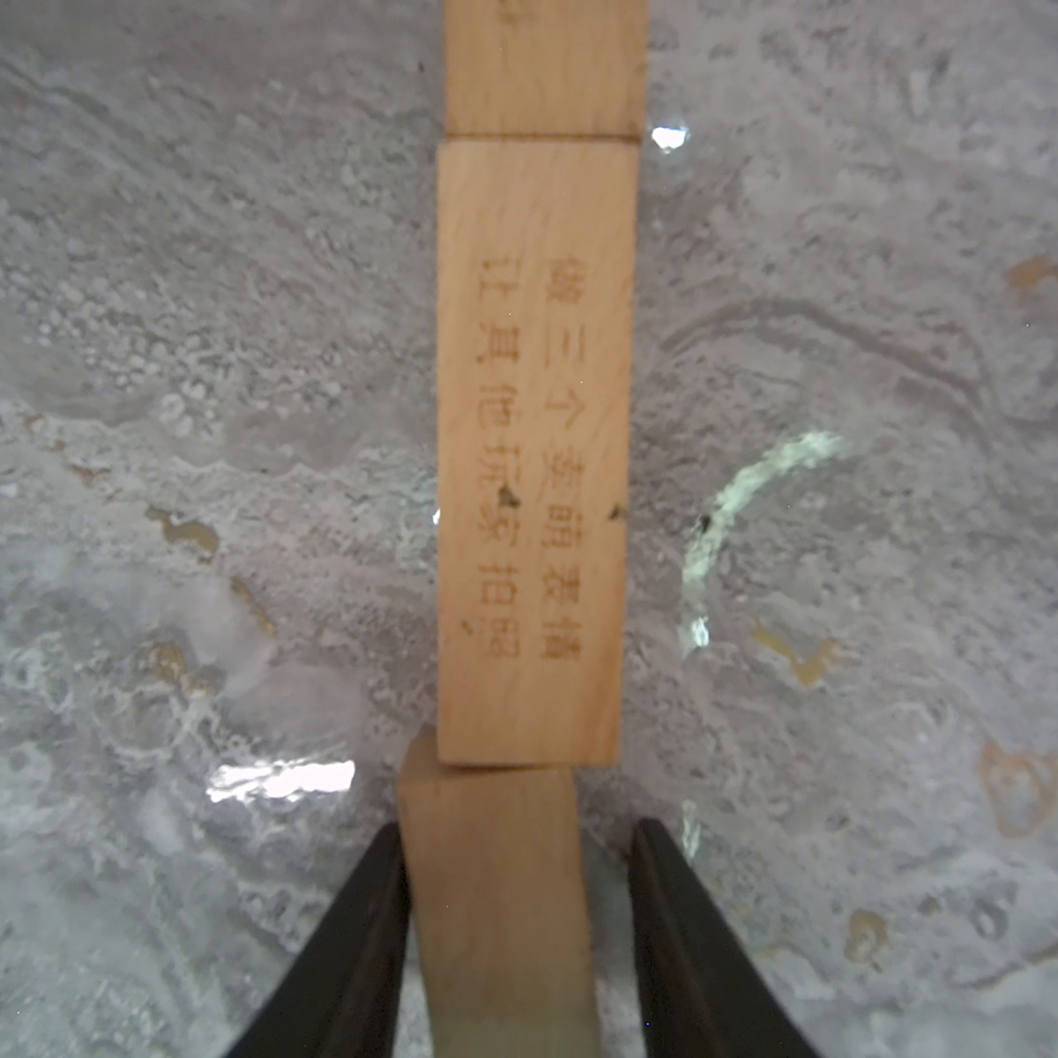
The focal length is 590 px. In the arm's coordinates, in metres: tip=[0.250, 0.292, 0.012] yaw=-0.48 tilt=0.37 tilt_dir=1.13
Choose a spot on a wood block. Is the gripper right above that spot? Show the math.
Wood block: at (493, 915)
Where the gripper would land: (517, 857)
Gap right in the picture ≈ -0.003 m
Gap up in the picture ≈ 0.002 m
Picture right, in the arm's axes = (cos(yaw), sin(yaw)) = (cos(-0.48), sin(-0.48)) = (0.887, -0.462)
Picture up, in the arm's axes = (-sin(yaw), cos(yaw)) = (0.462, 0.887)
Move = gap right × picture right + gap up × picture up = -0.003 × (0.887, -0.462) + 0.002 × (0.462, 0.887) = (-0.002, 0.003) m
Target = tip + move = (0.250, 0.292) + (-0.002, 0.003) = (0.248, 0.295) m
Distance to move = √((-0.002)² + 0.003²) = 0.004 m
Lined up (within 0.02 m)? 0.004 < 0.02, so yes
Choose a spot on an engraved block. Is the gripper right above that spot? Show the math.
Engraved block: at (532, 459)
Where the gripper would land: (517, 857)
Gap right in the picture ≈ 0.002 m
Gap up in the picture ≈ 0.060 m
Picture right, in the arm's axes = (cos(yaw), sin(yaw)) = (cos(-0.48), sin(-0.48)) = (0.887, -0.462)
Picture up, in the arm's axes = (-sin(yaw), cos(yaw)) = (0.462, 0.887)
Move = gap right × picture right + gap up × picture up = 0.002 × (0.887, -0.462) + 0.060 × (0.462, 0.887) = (0.029, 0.052) m
Target = tip + move = (0.250, 0.292) + (0.029, 0.052) = (0.279, 0.344) m
Distance to move = √(0.029² + 0.052²) = 0.060 m
Lined up (within 0.02 m)? 0.060 ≥ 0.02, so no
